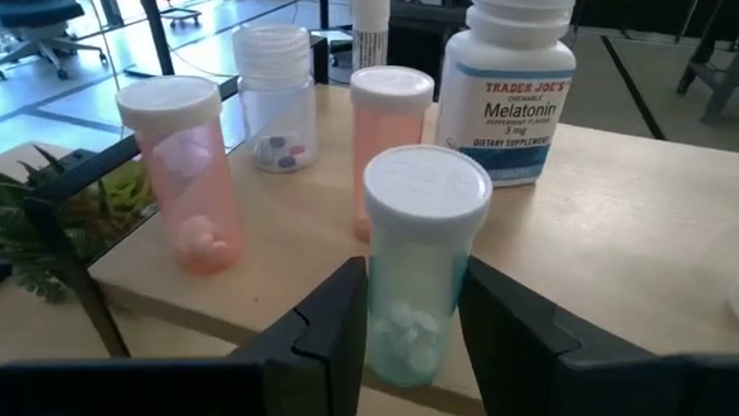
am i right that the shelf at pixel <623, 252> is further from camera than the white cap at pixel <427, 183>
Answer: Yes.
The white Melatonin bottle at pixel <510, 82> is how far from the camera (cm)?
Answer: 15.7
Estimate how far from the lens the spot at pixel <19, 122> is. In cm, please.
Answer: 225.6
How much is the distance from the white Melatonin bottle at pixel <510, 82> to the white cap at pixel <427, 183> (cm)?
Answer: 9.4
